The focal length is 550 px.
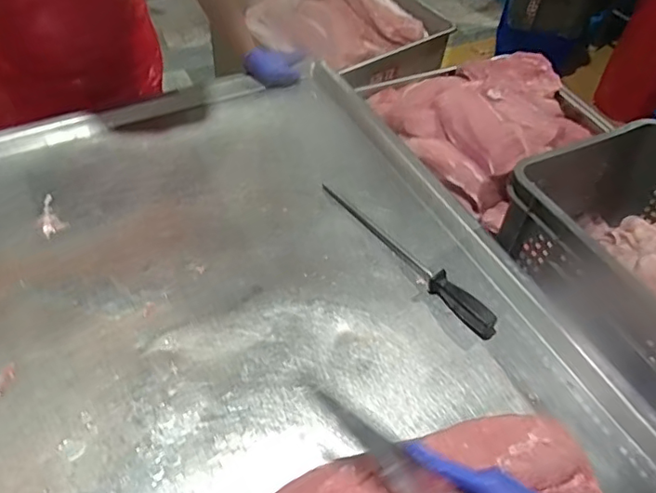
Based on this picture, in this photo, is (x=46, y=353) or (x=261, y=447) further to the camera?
(x=46, y=353)

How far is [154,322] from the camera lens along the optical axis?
33.28 inches

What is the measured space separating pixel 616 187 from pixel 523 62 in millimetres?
668

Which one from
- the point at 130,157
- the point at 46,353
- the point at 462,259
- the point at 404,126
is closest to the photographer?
the point at 46,353

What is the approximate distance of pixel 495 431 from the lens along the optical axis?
0.704 m

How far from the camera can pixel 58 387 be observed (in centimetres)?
77.0

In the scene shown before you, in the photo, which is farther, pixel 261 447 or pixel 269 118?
pixel 269 118

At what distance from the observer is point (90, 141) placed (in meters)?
1.096

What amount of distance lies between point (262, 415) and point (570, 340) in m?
0.464

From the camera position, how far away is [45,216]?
0.973 m

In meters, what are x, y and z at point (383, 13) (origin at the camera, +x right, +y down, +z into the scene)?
(0.192, -0.807, 1.897)

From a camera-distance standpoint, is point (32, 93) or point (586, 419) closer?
point (586, 419)

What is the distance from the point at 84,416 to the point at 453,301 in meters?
0.564

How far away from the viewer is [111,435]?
0.730 metres

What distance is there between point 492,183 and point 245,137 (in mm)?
533

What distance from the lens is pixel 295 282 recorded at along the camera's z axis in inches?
35.46

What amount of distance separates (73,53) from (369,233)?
2.237ft

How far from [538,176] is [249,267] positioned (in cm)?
61.8

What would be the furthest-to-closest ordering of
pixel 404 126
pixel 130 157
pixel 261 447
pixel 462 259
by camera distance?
1. pixel 404 126
2. pixel 130 157
3. pixel 462 259
4. pixel 261 447

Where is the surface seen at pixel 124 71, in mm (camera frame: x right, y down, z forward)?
(-431, -370, 1154)

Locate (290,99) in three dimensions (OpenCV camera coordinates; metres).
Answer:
(-0.084, -0.329, 1.221)

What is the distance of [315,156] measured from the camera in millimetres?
1100

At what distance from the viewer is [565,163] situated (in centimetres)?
106.8
